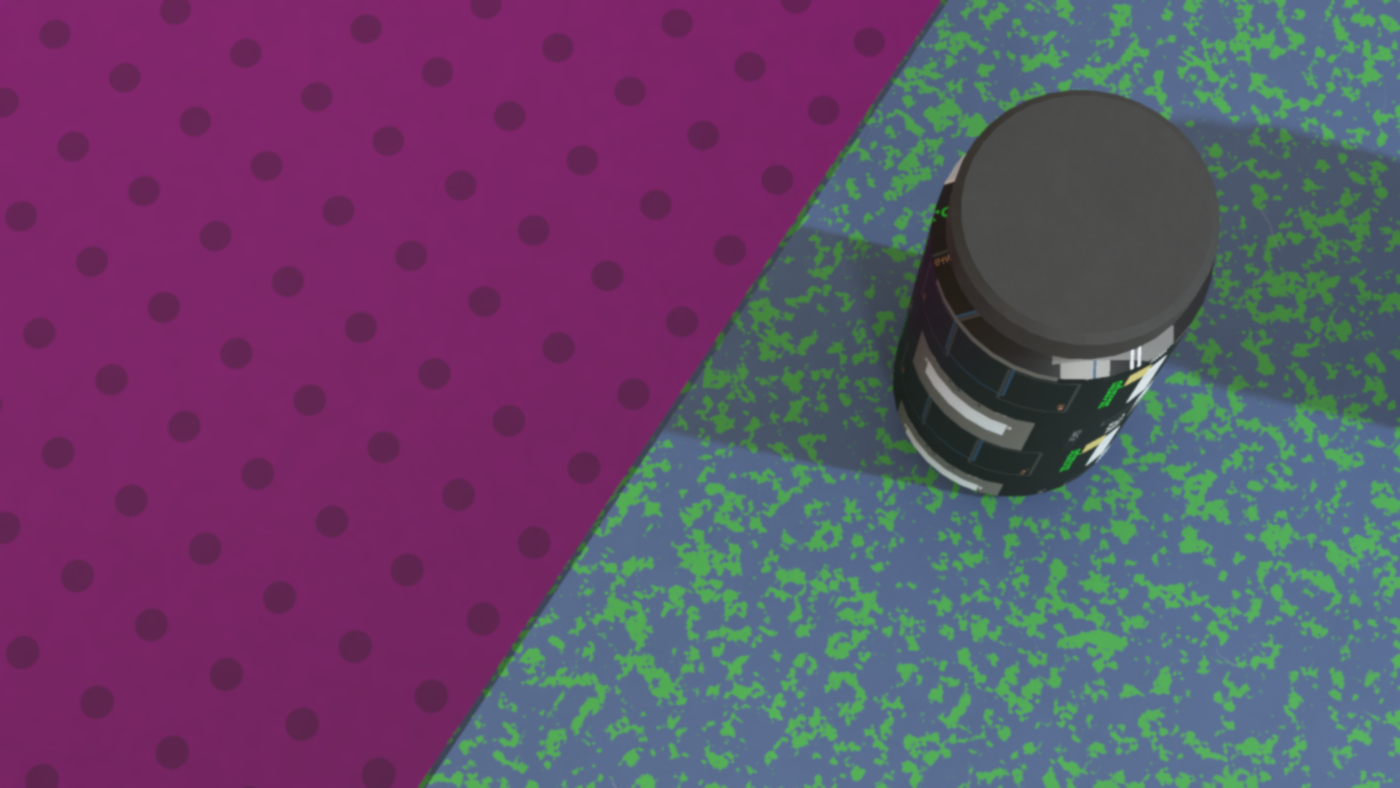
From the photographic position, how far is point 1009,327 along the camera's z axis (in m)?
0.519

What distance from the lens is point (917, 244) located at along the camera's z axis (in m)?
0.667

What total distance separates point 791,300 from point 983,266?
0.151 m

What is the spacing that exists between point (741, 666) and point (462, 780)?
3.02 inches

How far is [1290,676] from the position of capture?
2.089 ft

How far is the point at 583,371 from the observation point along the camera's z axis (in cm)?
128.2

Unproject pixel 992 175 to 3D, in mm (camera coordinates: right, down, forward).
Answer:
(61, -46, 521)

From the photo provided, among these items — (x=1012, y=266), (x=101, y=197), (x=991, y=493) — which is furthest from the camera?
(x=101, y=197)

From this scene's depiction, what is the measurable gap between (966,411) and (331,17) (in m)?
0.822

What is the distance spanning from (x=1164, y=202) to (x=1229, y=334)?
150 mm

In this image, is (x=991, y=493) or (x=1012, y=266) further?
(x=991, y=493)

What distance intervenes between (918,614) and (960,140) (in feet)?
0.430

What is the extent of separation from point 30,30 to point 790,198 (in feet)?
1.372

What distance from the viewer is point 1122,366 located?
0.530 m

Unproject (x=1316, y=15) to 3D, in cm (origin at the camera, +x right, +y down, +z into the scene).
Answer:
(17.0, -10.4, 68.3)

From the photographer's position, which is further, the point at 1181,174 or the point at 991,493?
the point at 991,493

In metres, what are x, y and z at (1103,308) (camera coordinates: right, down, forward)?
(0.083, -0.018, 0.513)

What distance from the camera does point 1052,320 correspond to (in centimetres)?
51.3

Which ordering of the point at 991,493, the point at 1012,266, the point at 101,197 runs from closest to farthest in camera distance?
the point at 1012,266 < the point at 991,493 < the point at 101,197

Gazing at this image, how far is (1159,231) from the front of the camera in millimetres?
517

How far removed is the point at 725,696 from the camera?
25.03 inches

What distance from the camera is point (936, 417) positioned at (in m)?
0.606

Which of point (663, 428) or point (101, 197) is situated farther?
point (101, 197)
